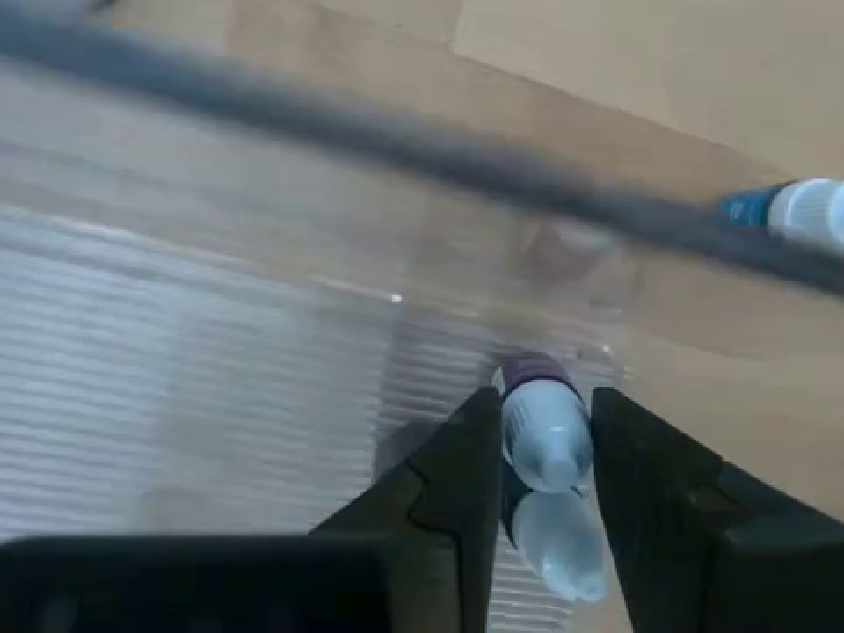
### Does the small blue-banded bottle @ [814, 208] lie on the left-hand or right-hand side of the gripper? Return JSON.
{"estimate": "right"}

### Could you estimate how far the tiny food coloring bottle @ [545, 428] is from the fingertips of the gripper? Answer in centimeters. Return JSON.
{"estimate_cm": 1.0}

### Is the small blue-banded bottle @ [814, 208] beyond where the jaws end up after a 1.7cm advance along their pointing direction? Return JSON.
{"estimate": true}

